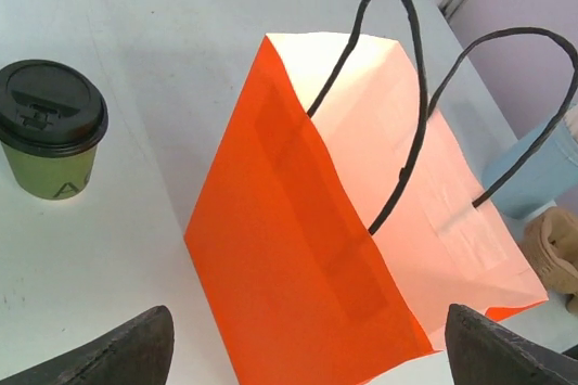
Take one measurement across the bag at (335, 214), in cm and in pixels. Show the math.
Physical span ≈ 20.7 cm
Edges: (260, 46), (402, 362)
Apparent span = √((402 − 260)² + (362 − 46)²) = 346 px
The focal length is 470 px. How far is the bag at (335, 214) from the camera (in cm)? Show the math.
Depth = focal length × physical span / apparent span = 470 × 20.7 / 346 = 28.1 cm
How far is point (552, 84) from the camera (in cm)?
85.0
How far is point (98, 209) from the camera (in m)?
0.469
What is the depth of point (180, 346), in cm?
44.6
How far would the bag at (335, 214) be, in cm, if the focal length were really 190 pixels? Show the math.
Depth = focal length × physical span / apparent span = 190 × 20.7 / 346 = 11.4 cm
